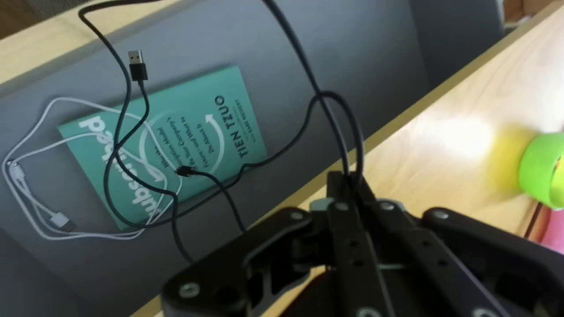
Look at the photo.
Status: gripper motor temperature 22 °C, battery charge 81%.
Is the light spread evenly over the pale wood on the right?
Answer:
No, there is a bright patch of glare on the wood.
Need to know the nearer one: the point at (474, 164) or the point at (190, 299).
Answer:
point at (190, 299)
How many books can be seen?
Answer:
There is one book in view.
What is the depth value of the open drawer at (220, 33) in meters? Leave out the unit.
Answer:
0.448
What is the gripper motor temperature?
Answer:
The gripper motor temperature is 22 °C.
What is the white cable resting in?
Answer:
It is resting in a grey-lined open drawer with pale wooden edges.
